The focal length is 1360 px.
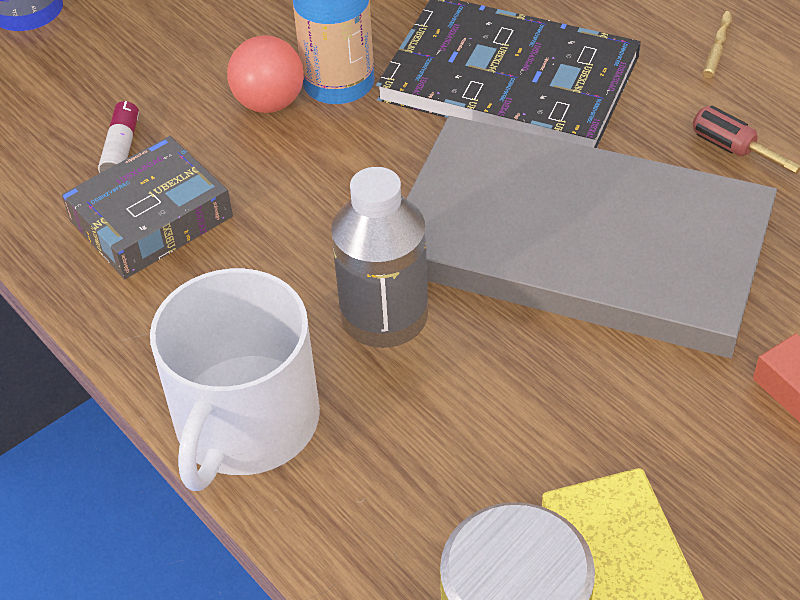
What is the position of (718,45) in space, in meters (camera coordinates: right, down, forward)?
(0.245, -0.196, 1.044)

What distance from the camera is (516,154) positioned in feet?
3.13

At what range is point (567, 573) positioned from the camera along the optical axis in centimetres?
64.4

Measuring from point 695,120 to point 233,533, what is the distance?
0.45 m

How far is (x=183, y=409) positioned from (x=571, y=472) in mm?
232

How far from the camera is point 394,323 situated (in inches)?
33.82

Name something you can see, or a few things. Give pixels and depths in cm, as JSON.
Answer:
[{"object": "book", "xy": [510, 71], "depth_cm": 102.3}]

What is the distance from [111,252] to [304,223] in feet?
0.44

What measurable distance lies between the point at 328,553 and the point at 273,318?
0.15 meters

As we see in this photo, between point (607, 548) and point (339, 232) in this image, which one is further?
point (339, 232)

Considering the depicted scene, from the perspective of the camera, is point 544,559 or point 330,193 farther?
point 330,193

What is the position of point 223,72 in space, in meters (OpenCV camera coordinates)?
(-0.138, -0.177, 1.059)

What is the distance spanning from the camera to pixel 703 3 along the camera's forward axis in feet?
3.58

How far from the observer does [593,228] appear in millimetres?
907

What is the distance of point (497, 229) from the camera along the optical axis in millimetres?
909

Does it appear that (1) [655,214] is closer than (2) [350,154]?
Yes

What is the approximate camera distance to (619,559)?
736 millimetres

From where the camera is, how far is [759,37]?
41.83 inches
